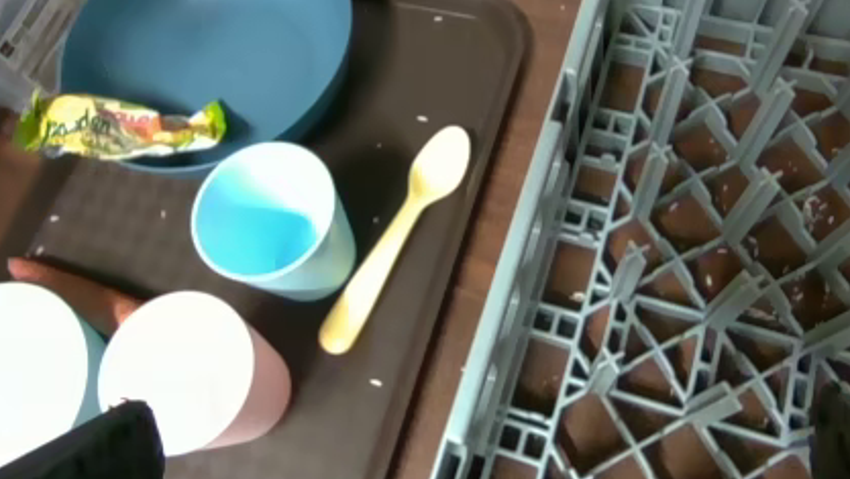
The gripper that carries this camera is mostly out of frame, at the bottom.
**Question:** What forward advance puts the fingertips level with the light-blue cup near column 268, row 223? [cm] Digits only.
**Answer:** 27.4

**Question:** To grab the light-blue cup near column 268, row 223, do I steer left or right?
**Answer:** left

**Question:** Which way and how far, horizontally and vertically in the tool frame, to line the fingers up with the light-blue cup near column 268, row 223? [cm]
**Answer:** left by 12.0 / down by 9.4

